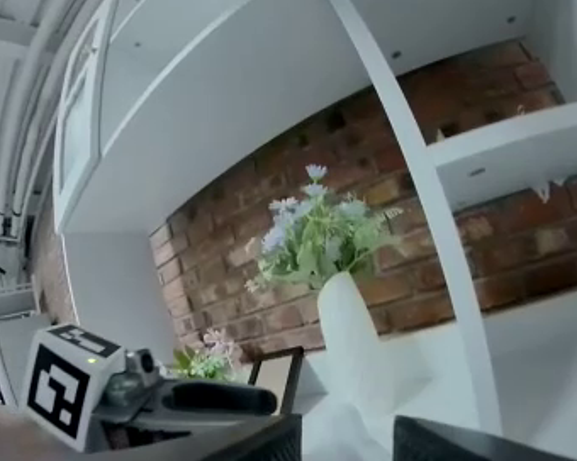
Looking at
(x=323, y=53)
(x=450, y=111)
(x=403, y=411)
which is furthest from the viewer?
(x=450, y=111)

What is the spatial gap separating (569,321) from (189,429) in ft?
1.436

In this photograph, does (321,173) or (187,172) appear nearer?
(321,173)

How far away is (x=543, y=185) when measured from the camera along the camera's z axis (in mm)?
267

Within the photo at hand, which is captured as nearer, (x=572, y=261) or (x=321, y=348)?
(x=572, y=261)

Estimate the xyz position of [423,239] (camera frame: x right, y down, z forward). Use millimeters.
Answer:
(229, 9, 401)

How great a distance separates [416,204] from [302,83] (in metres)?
0.270

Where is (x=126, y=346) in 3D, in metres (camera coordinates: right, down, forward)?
(-0.403, 0.256, 0.545)

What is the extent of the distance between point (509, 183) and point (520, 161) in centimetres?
10.9

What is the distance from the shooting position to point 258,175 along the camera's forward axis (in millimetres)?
608

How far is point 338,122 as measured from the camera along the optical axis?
0.508m

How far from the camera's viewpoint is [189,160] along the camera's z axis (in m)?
0.503

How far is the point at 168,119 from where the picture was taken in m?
0.389

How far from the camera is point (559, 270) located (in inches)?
10.47

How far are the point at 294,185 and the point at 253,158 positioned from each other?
0.449 feet

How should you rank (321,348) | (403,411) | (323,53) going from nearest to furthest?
(403,411) < (323,53) < (321,348)

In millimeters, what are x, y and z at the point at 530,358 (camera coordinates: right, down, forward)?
(294, 144, 199)

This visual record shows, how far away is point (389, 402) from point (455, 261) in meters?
0.248

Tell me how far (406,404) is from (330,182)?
1.359 ft

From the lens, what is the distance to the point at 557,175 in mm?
232

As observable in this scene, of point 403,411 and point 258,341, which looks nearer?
point 403,411

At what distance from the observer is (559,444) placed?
79 millimetres

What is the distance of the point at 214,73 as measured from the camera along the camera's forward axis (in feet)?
1.105
